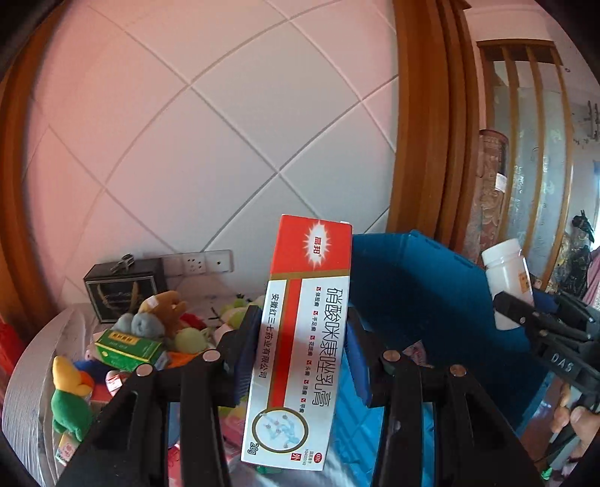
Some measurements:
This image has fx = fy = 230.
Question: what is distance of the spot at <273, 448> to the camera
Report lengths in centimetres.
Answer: 7.8 cm.

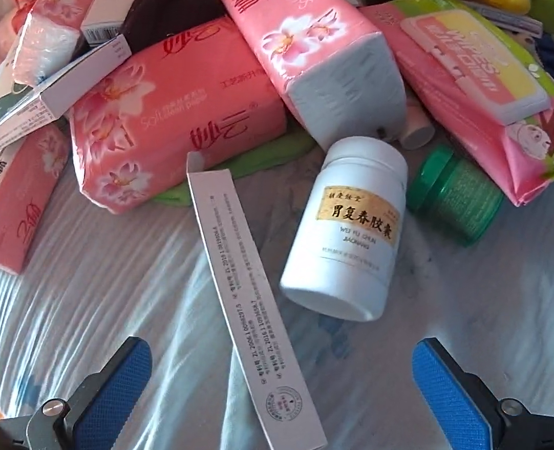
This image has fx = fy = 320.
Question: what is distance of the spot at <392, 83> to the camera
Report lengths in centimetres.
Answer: 12.6 cm.

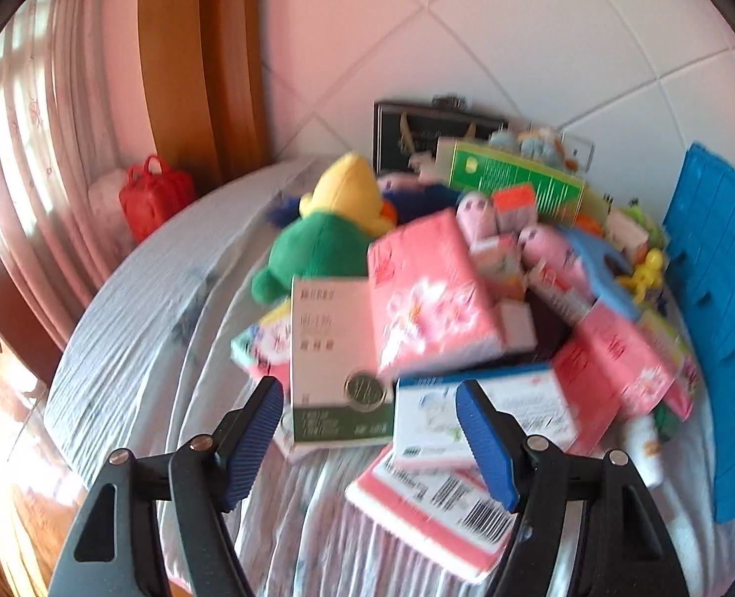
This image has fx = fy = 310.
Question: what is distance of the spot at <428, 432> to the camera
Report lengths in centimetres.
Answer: 17.6 cm.

